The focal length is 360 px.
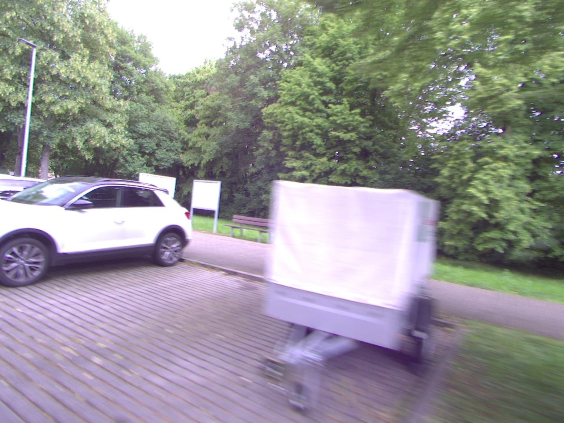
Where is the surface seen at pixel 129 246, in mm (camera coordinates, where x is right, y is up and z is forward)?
(-2640, -582, 6367)

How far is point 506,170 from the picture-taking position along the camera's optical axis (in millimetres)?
11453

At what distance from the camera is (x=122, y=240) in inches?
248

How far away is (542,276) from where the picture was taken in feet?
44.4

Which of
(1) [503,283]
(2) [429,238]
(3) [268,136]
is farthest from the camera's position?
(3) [268,136]

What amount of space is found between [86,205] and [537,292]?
9047 millimetres

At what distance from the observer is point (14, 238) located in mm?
5188

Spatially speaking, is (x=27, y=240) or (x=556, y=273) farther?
(x=556, y=273)

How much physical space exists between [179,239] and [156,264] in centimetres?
67

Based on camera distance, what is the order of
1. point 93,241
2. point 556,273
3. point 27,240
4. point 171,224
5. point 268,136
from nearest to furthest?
point 27,240, point 93,241, point 171,224, point 556,273, point 268,136

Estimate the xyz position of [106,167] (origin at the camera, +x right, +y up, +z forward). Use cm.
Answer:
(-1496, 360, 3150)

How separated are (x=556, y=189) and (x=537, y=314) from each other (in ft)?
26.7

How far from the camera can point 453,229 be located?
1217cm

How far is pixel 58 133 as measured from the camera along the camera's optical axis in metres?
22.7

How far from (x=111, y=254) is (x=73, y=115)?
71.7 ft

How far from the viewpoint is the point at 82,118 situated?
23.9 meters

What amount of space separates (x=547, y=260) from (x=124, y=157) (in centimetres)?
2925

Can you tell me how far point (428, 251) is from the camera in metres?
4.01

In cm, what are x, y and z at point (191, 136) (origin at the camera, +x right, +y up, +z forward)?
(-795, 633, 3250)

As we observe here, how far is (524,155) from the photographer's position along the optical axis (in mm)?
12792

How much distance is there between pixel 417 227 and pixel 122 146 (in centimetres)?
2973

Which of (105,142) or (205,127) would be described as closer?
(105,142)
